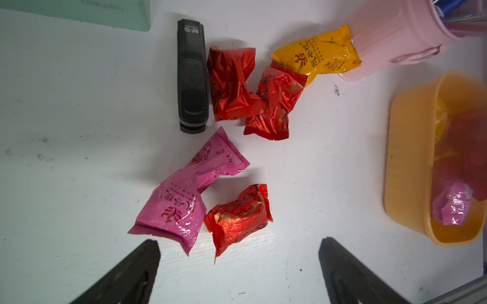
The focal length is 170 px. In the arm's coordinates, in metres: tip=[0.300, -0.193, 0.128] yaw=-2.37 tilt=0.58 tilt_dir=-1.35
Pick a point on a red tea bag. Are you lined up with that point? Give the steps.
Red tea bag: at (236, 219)
Where the gripper would land: (210, 195)
Gap right in the picture ≈ 0.019 m
Gap up in the picture ≈ -0.012 m
Picture right, in the arm's axes = (cos(yaw), sin(yaw)) = (cos(-2.37), sin(-2.37)) = (-0.717, -0.697)
Picture up, in the arm's axes = (-sin(yaw), cos(yaw)) = (0.697, -0.717)
Move = gap right × picture right + gap up × picture up = 0.019 × (-0.717, -0.697) + (-0.012) × (0.697, -0.717) = (-0.022, -0.005) m
Target = tip + move = (0.300, -0.193) + (-0.022, -0.005) = (0.278, -0.198) m
Distance to move = √((-0.022)² + (-0.005)²) = 0.023 m
Lined up (within 0.02 m)? 0.023 ≥ 0.02, so no
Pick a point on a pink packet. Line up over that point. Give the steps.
Pink packet: at (173, 213)
Where the gripper would land: (210, 195)
Gap right in the picture ≈ -0.039 m
Gap up in the picture ≈ 0.003 m
Picture right, in the arm's axes = (cos(yaw), sin(yaw)) = (cos(-2.37), sin(-2.37)) = (-0.717, -0.697)
Picture up, in the arm's axes = (-sin(yaw), cos(yaw)) = (0.697, -0.717)
Move = gap right × picture right + gap up × picture up = -0.039 × (-0.717, -0.697) + 0.003 × (0.697, -0.717) = (0.030, 0.025) m
Target = tip + move = (0.300, -0.193) + (0.030, 0.025) = (0.330, -0.168) m
Distance to move = √(0.030² + 0.025²) = 0.039 m
Lined up already (within 0.02 m)? 0.039 ≥ 0.02, so no
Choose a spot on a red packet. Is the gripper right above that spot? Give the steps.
Red packet: at (237, 103)
Where the gripper would land: (210, 195)
Gap right in the picture ≈ 0.023 m
Gap up in the picture ≈ 0.098 m
Picture right, in the arm's axes = (cos(yaw), sin(yaw)) = (cos(-2.37), sin(-2.37)) = (-0.717, -0.697)
Picture up, in the arm's axes = (-sin(yaw), cos(yaw)) = (0.697, -0.717)
Move = gap right × picture right + gap up × picture up = 0.023 × (-0.717, -0.697) + 0.098 × (0.697, -0.717) = (0.052, -0.086) m
Target = tip + move = (0.300, -0.193) + (0.052, -0.086) = (0.352, -0.279) m
Distance to move = √(0.052² + (-0.086)²) = 0.100 m
Lined up (within 0.02 m)? 0.100 ≥ 0.02, so no
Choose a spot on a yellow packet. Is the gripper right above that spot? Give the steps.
Yellow packet: at (325, 53)
Where the gripper would land: (210, 195)
Gap right in the picture ≈ 0.130 m
Gap up in the picture ≈ 0.161 m
Picture right, in the arm's axes = (cos(yaw), sin(yaw)) = (cos(-2.37), sin(-2.37)) = (-0.717, -0.697)
Picture up, in the arm's axes = (-sin(yaw), cos(yaw)) = (0.697, -0.717)
Move = gap right × picture right + gap up × picture up = 0.130 × (-0.717, -0.697) + 0.161 × (0.697, -0.717) = (0.019, -0.206) m
Target = tip + move = (0.300, -0.193) + (0.019, -0.206) = (0.319, -0.399) m
Distance to move = √(0.019² + (-0.206)²) = 0.207 m
Lined up (within 0.02 m)? 0.207 ≥ 0.02, so no
